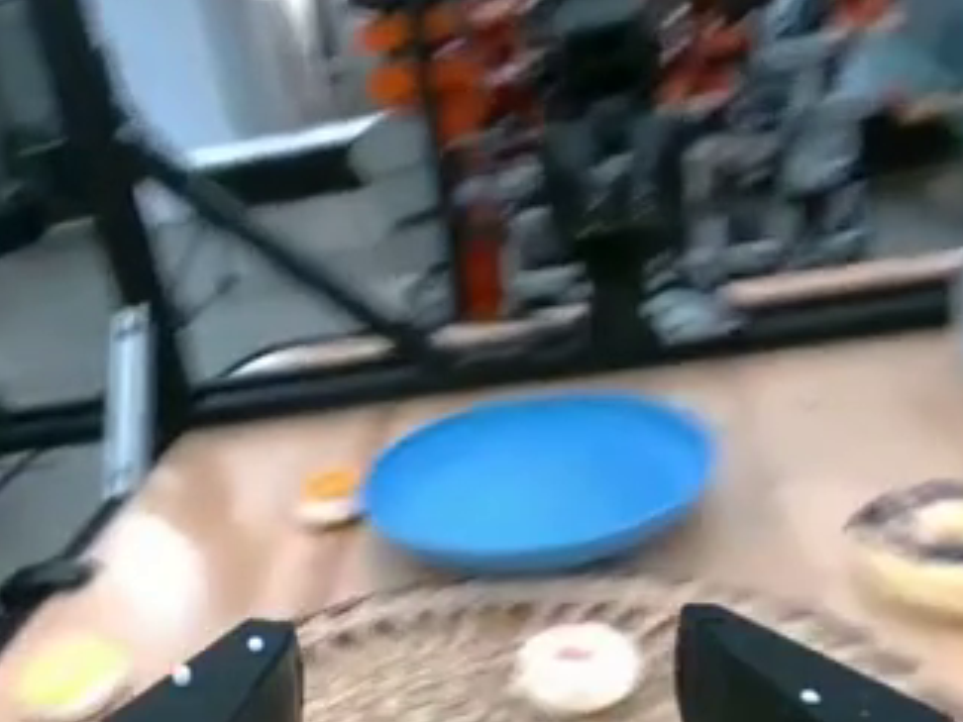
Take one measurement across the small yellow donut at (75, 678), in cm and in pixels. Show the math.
Actual span ≈ 5.1 cm
Edges: (20, 700), (130, 663)
Span in the image = √((130 − 20)² + (700 − 663)²) = 116 px
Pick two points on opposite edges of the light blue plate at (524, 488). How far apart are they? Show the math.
Actual span ≈ 18.6 cm
Edges: (365, 497), (712, 472)
Span in the image = √((712 − 365)² + (497 − 472)²) = 348 px
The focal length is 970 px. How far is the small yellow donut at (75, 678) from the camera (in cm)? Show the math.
Distance from the camera = focal length × actual span / span in the image = 970 × 5.1 / 116 = 42.6 cm
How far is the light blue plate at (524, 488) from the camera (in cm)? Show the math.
Distance from the camera = focal length × actual span / span in the image = 970 × 18.6 / 348 = 51.8 cm
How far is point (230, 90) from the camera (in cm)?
417.4
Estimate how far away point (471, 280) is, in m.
2.569
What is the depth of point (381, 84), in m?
2.454
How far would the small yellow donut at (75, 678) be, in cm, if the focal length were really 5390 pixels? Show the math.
Distance from the camera = focal length × actual span / span in the image = 5390 × 5.1 / 116 = 237.0 cm
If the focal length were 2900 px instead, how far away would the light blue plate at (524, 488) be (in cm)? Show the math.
Distance from the camera = focal length × actual span / span in the image = 2900 × 18.6 / 348 = 155.0 cm
